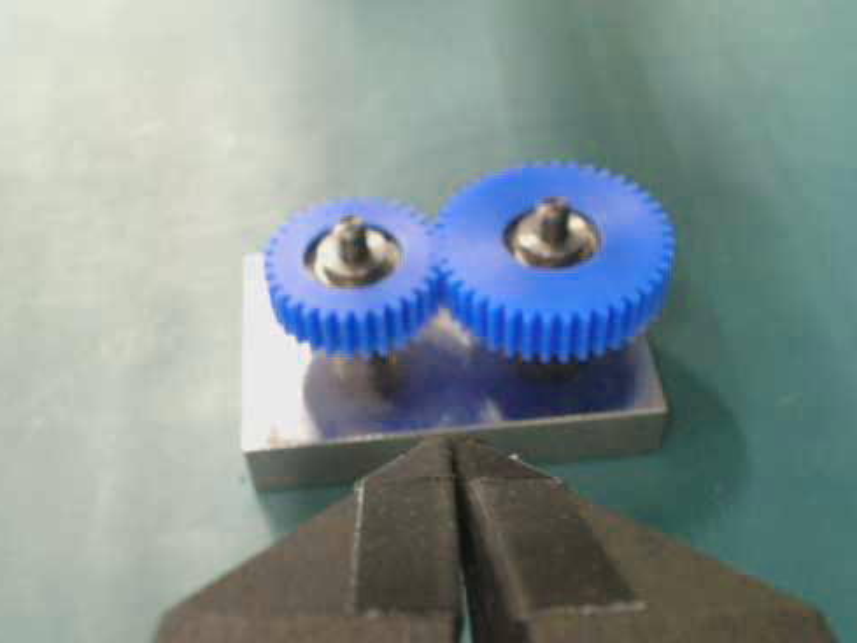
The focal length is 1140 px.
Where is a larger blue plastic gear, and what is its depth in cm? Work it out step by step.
Position in the image: (582, 310)
Edge pixels: (439, 262), (672, 262)
Size in pixels = 672 - 439 = 233 px
True size ≈ 7.9 cm
Depth = focal length * true size / size in pixels = 1140 * 7.9 / 233 = 38.7 cm
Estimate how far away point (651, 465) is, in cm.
41.1
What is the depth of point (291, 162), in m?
0.53
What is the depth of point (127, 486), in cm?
41.7
